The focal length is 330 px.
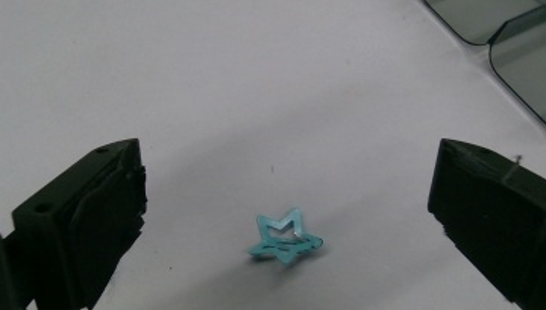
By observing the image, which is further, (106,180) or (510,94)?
(510,94)

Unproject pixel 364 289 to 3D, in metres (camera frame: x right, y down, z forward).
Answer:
(0.038, 0.055, 0.137)

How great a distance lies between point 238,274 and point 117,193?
77 millimetres

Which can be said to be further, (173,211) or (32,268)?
(173,211)

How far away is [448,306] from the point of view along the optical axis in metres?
0.134

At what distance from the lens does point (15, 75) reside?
186 mm

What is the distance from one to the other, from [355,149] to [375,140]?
0.037 ft

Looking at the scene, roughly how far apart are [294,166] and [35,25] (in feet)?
0.614

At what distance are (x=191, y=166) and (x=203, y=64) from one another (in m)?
0.062

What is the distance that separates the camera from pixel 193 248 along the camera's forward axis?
0.477 feet

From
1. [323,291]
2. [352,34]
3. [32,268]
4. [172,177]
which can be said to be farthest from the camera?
[352,34]

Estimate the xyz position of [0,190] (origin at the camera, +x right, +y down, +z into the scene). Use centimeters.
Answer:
(-13.5, 1.8, 15.8)

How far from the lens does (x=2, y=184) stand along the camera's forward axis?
0.160 meters

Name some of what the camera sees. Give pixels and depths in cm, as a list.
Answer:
- small turquoise star-shaped clip [285, 237]: 14.5 cm

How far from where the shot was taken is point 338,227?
0.483 ft

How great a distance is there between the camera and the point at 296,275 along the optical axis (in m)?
0.139

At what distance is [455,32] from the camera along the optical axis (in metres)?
0.188

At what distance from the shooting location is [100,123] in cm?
17.2
